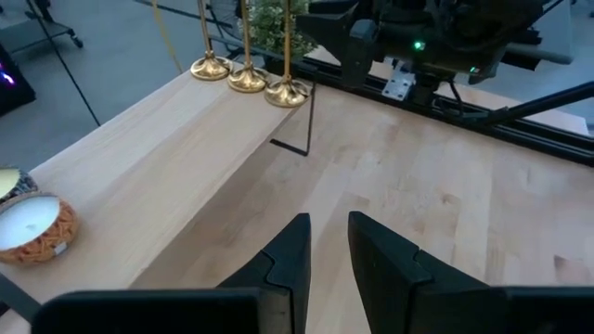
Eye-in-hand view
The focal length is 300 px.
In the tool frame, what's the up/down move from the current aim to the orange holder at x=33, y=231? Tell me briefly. 74mm down in the tool frame.
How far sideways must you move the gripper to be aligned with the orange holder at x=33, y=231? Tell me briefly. Something like 226mm left.
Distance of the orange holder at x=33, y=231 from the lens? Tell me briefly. 241mm or so.
